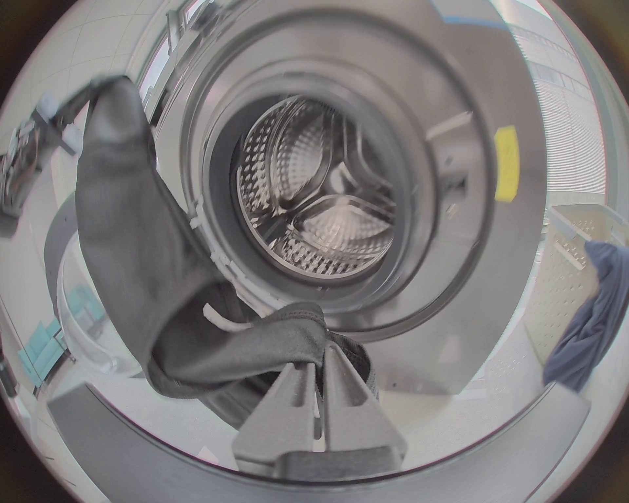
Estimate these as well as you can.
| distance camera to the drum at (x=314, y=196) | 0.489m |
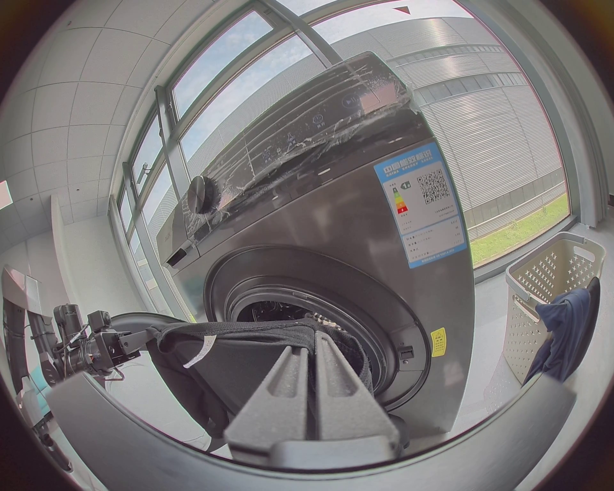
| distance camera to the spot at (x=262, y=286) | 0.248m |
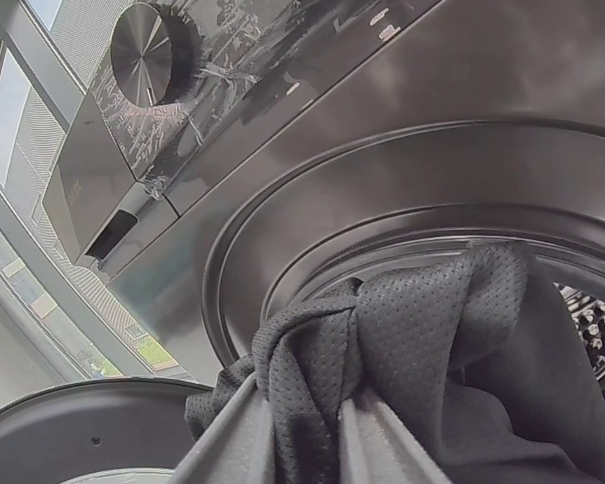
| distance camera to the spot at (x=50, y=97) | 1.166m |
